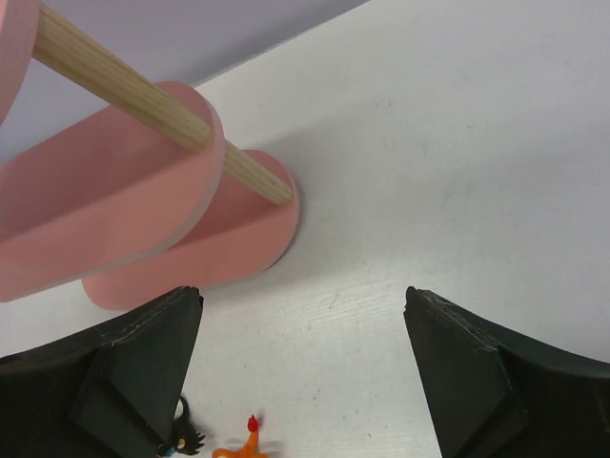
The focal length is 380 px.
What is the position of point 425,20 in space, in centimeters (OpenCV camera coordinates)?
(16.2, -27.4, 49.1)

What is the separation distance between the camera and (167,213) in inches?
13.10

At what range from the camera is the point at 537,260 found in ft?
1.23

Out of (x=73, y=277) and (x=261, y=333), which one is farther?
(x=261, y=333)

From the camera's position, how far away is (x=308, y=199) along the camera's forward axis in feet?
1.64

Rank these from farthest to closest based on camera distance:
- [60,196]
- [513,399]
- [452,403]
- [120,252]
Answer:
[60,196] > [120,252] > [452,403] > [513,399]

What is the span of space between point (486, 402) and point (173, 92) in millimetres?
368

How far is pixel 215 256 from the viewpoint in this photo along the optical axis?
0.50 meters

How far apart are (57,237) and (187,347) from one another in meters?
0.33

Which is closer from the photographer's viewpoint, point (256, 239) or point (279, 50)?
point (256, 239)

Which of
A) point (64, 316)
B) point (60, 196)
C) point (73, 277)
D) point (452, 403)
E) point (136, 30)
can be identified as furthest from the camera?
point (64, 316)

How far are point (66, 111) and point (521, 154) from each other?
76.8 centimetres

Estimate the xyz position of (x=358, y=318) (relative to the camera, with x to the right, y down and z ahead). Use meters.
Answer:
(0.065, 0.105, 0.437)

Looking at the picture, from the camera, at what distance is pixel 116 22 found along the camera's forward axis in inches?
20.85

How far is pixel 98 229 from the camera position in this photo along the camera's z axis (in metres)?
0.36

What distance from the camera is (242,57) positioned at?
24.37 inches

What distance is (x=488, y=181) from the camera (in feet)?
1.35

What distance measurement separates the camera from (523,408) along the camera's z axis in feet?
0.23

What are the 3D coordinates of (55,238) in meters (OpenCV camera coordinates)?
(-0.259, 0.011, 0.388)

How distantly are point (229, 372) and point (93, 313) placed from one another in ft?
0.93

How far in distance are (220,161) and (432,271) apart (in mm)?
255

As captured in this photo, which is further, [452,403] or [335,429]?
[335,429]

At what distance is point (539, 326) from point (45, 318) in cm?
75.9
